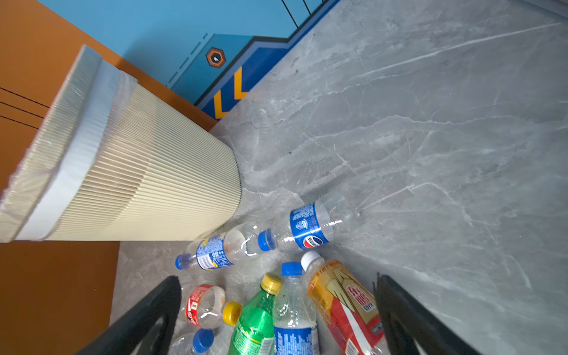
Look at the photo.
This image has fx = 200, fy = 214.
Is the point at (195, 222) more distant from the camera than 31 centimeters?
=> yep
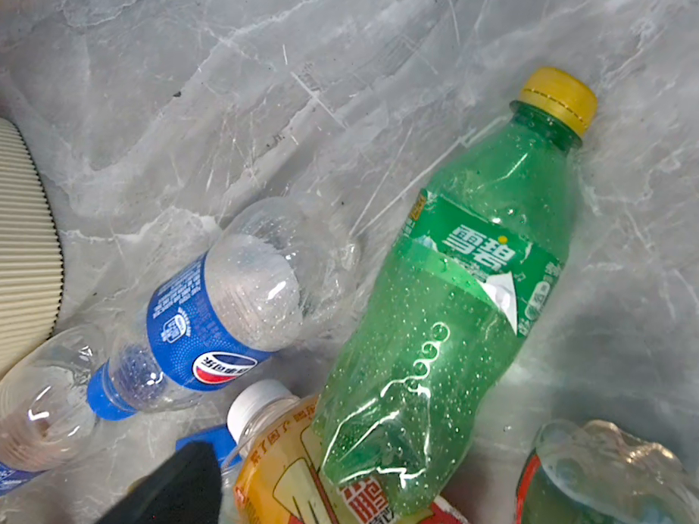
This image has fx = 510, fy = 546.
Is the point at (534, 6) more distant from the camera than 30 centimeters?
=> nope
